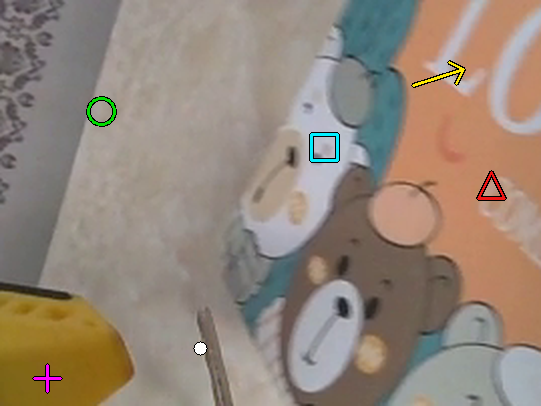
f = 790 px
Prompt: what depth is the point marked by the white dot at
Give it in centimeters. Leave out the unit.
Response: 38

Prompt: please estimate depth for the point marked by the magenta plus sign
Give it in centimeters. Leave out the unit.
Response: 24

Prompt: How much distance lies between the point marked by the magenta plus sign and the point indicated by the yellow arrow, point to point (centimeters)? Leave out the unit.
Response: 15

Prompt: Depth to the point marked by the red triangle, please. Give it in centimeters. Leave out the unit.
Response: 14

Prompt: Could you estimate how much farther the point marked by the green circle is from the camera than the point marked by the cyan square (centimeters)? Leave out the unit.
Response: 46

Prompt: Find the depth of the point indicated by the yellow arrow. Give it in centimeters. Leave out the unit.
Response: 16

